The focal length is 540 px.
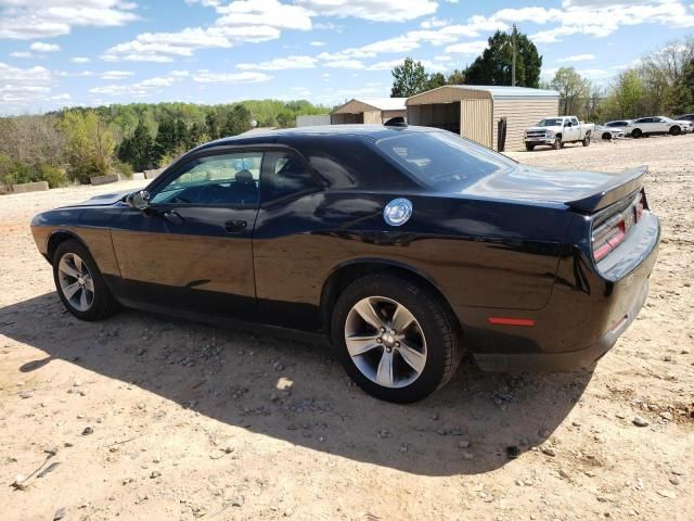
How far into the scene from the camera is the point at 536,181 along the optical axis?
337cm

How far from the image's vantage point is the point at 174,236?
402 cm

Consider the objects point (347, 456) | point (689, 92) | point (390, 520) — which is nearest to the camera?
point (390, 520)

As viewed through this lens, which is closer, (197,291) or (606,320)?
(606,320)

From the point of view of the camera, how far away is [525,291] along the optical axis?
269cm

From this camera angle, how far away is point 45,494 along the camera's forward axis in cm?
273

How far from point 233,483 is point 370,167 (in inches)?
74.5

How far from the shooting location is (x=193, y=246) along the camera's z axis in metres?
3.91

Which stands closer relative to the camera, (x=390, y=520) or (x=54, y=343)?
(x=390, y=520)

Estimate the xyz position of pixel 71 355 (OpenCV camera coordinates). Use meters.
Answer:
(-2.22, 0.76, 4.35)

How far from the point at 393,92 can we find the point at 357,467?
78713mm

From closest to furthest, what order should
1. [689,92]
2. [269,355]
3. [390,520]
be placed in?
1. [390,520]
2. [269,355]
3. [689,92]

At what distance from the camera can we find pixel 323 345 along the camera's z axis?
3.59 meters

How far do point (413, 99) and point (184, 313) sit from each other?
31.8 meters

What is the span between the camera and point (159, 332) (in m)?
4.63

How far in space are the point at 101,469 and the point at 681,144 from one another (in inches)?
1123

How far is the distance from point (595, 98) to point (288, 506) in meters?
81.2

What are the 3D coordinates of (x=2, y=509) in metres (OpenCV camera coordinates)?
(-1.68, 1.21, 2.63)

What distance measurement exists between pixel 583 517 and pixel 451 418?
0.92m

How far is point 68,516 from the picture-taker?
8.40ft

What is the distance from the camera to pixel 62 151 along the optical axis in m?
43.6

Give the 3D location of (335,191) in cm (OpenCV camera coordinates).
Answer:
(-7, -42, 331)

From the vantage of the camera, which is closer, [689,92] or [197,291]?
[197,291]
